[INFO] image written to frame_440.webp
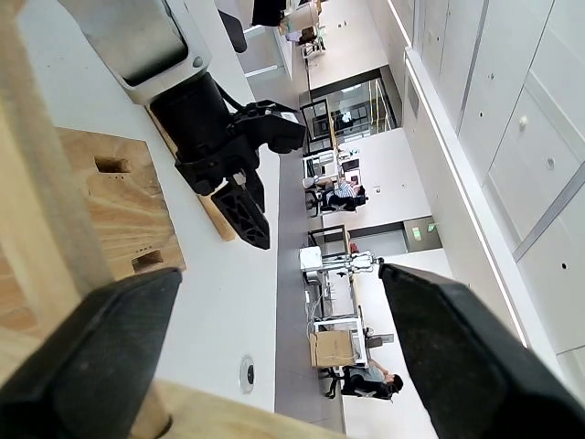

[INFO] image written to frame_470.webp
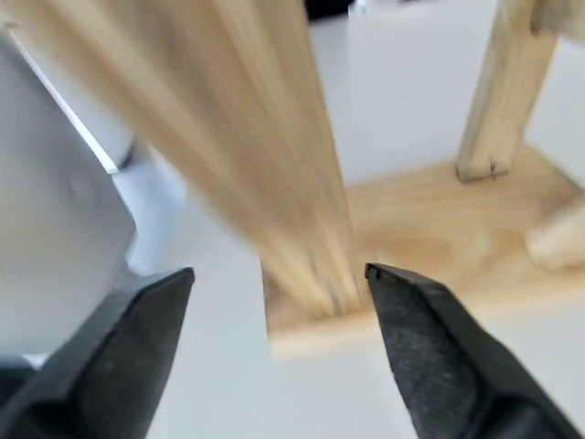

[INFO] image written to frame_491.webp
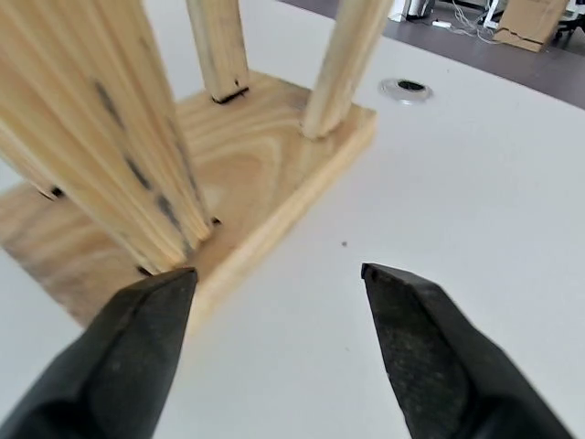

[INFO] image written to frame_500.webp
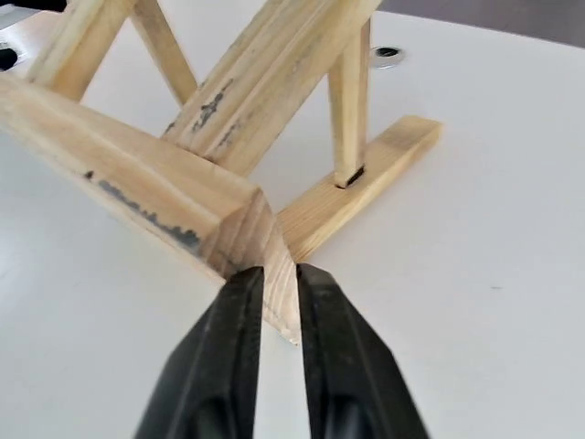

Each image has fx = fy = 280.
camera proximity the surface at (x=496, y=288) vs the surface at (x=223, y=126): The surface at (x=223, y=126)
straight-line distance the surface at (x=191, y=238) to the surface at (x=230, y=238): 1 cm
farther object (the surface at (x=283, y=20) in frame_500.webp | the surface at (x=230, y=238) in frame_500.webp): The surface at (x=283, y=20) in frame_500.webp
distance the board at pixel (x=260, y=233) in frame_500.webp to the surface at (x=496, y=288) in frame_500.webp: 16 cm
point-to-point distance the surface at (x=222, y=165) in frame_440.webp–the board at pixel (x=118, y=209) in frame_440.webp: 8 cm
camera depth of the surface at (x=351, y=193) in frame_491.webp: 19 cm
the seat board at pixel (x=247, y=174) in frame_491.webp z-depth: 19 cm
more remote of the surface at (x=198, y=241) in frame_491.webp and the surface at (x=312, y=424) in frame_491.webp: The surface at (x=198, y=241) in frame_491.webp
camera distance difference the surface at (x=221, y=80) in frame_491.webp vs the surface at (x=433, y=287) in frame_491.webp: 15 cm
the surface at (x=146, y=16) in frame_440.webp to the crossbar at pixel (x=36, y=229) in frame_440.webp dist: 14 cm
